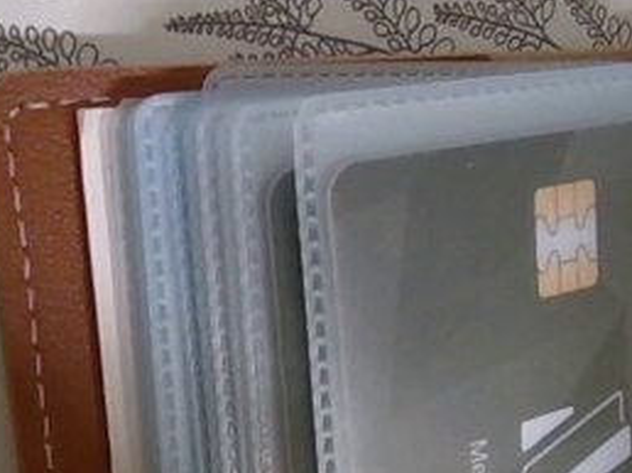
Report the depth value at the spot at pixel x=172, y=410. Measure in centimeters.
8.6 cm

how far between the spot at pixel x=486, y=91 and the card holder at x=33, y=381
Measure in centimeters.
5.0 cm

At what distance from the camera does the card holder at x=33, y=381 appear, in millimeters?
84 mm

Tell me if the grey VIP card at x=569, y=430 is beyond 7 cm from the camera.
yes

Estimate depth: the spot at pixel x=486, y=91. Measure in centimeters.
9.3 cm

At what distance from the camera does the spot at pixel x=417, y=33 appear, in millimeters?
114 mm

